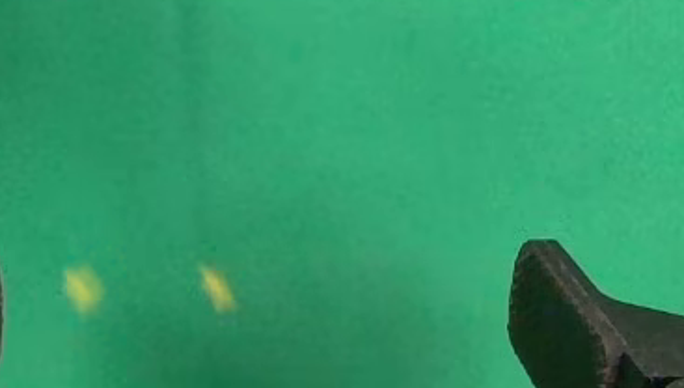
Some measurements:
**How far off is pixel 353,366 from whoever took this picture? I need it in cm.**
38.2 cm.

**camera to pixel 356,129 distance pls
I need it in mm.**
408 mm.

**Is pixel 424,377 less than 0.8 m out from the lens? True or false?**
True.

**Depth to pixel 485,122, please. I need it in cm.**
42.0 cm.

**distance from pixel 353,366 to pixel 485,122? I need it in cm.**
13.8 cm.

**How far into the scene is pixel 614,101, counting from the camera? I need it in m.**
0.433 m.

